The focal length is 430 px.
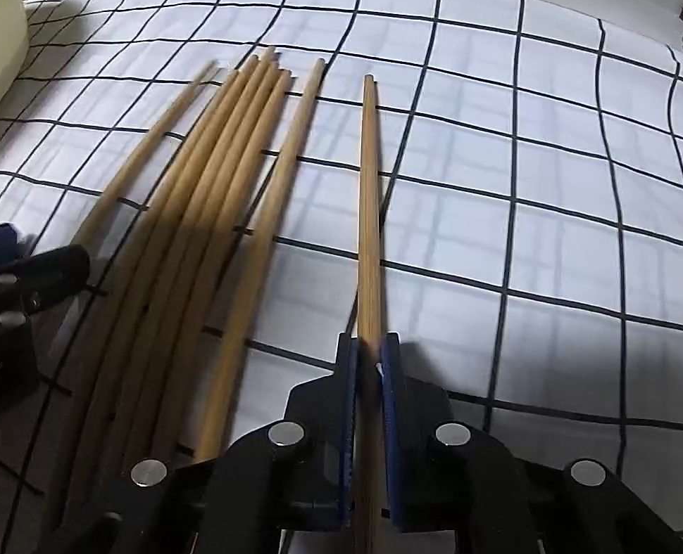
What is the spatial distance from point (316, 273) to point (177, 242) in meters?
0.05

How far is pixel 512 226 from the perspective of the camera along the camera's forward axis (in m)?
0.15

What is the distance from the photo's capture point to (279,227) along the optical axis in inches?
6.07

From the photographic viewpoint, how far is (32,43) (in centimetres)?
24.7

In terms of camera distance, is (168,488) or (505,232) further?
(505,232)

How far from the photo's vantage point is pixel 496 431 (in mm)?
118

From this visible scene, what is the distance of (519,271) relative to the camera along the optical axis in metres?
0.14

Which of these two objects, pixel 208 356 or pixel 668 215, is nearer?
pixel 208 356

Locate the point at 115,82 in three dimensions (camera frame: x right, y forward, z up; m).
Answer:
(-0.131, 0.205, 0.108)

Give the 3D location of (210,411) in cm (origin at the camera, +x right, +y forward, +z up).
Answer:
(-3.9, 11.9, -4.0)

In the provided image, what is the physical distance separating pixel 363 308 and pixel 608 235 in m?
0.10

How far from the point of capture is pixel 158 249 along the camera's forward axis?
5.81 inches

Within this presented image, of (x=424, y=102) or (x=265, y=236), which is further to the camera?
(x=424, y=102)

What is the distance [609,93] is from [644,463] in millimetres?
185

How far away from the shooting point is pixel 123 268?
0.475ft

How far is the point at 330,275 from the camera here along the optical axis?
5.68 inches

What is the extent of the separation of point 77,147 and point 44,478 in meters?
0.15

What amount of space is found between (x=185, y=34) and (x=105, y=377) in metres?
0.21

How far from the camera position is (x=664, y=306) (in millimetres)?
131

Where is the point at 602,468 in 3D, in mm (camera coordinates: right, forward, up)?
(45, 61, -35)

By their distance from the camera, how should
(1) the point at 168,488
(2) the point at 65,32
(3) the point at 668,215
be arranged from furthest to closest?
(2) the point at 65,32 > (3) the point at 668,215 > (1) the point at 168,488

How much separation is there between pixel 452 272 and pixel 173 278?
0.312 feet

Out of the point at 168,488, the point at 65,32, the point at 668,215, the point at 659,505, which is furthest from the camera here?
the point at 65,32
